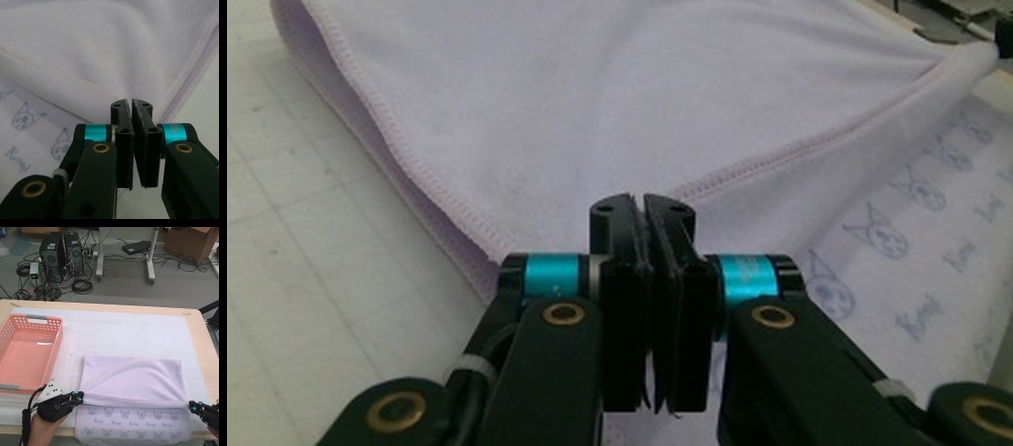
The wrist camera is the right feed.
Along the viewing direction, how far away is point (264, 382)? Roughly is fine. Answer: 11cm
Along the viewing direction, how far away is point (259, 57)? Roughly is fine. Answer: 18cm
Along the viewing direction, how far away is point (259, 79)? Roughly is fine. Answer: 17cm
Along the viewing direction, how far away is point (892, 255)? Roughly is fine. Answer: 20cm
